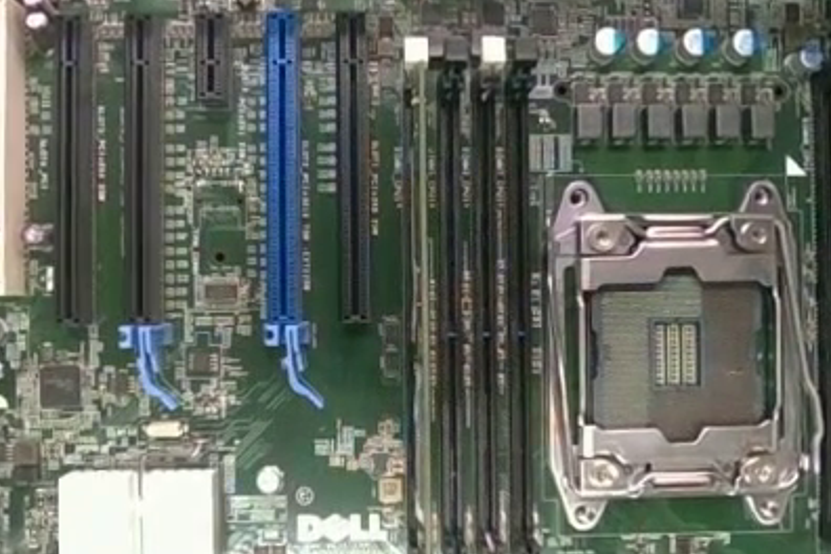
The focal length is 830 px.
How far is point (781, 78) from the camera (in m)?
0.252
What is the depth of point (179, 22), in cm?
24.9
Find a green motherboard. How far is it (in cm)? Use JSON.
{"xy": [227, 223], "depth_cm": 24.8}
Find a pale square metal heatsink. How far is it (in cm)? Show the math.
Pixel: (139, 544)
Edge pixels: (59, 544), (217, 544)
Size in pixels = 217 - 59 = 158 px
Physical size ≈ 4.5 cm
Depth = focal length * physical size / size in pixels = 830 * 4.5 / 158 = 23.6 cm
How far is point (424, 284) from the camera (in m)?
0.247
